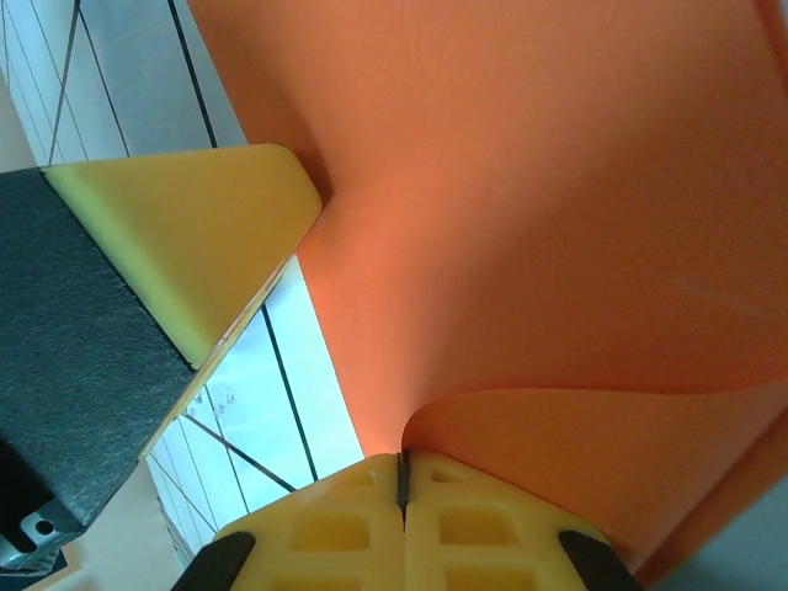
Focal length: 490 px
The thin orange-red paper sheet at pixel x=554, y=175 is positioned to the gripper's right.
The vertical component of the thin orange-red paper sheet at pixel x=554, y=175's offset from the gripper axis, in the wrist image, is 6.0 cm up.
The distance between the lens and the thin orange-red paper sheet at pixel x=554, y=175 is 5.8 cm.
